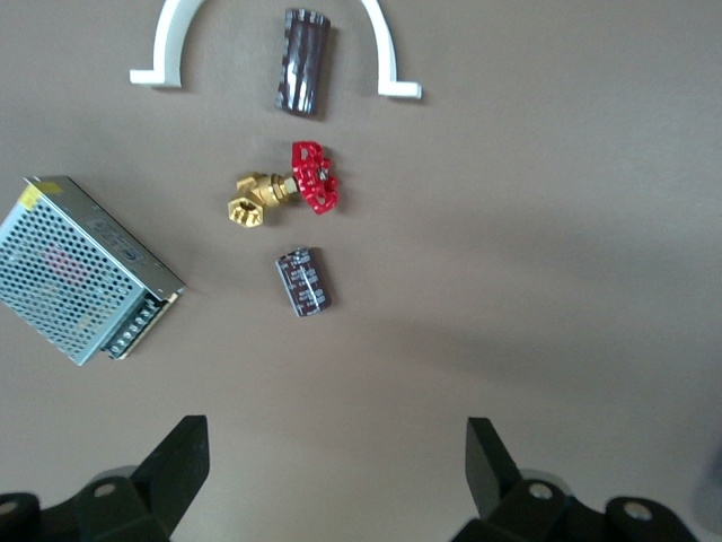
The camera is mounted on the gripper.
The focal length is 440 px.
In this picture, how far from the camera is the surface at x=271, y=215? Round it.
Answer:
~34 cm
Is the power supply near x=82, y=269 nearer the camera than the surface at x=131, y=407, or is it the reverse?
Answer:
the power supply near x=82, y=269
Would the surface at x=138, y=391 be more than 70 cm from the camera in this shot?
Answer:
no
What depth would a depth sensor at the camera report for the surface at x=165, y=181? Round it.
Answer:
~34 cm
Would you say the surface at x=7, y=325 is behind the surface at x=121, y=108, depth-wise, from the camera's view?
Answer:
yes
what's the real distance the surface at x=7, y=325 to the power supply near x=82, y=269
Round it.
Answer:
~13 cm
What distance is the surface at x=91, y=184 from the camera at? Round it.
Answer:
~35 cm
